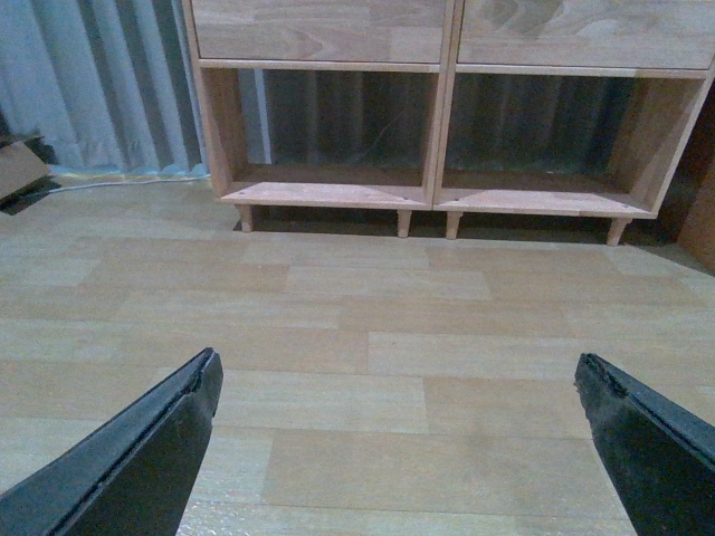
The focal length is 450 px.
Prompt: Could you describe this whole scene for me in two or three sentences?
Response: The view is low across an open stretch of flooring in a room, with two dark gripper fingers reaching in from the bottom corners. At the back stand two pale wooden units with empty open shelves and short legs. A bluish curtain hangs at the left, near a brown, box-like object at the edge of the photo.

Prompt: whats closer to the camera the spot at pixel (447, 27) or the spot at pixel (130, 22)
Use a full sentence.
Response: From the camera's viewpoint, the closer of the spot at pixel (447, 27) and the spot at pixel (130, 22) is the spot at pixel (447, 27).

Prompt: Depth reading at the spot at pixel (272, 284)? Give it in cm. Roughly is fine. Use a full sentence.
Response: From the look of it, the spot at pixel (272, 284) is 107cm from the camera.

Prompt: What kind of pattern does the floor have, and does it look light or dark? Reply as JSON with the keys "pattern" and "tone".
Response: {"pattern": "wood-look planks", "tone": "light"}

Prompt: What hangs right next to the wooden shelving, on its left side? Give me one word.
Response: Curtain

